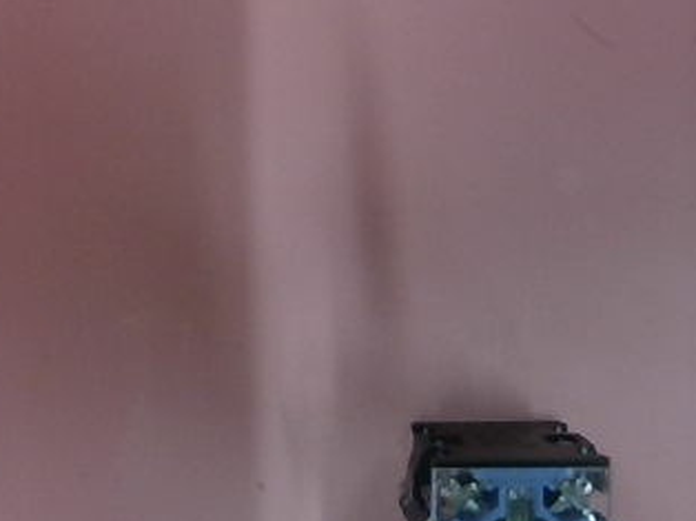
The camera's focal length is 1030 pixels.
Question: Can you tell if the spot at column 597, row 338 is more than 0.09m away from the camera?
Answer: yes

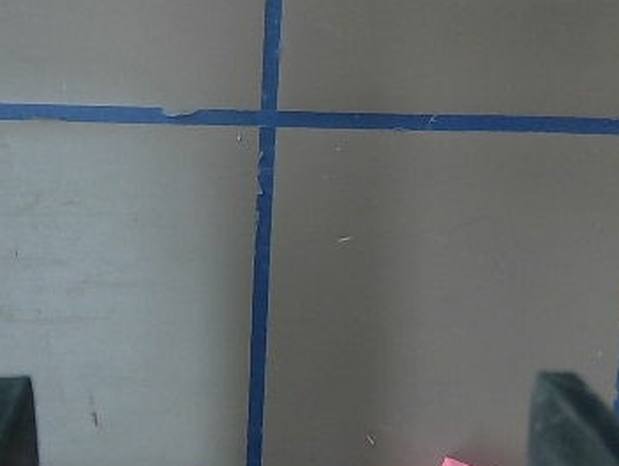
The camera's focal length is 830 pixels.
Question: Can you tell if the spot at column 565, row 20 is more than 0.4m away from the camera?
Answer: yes

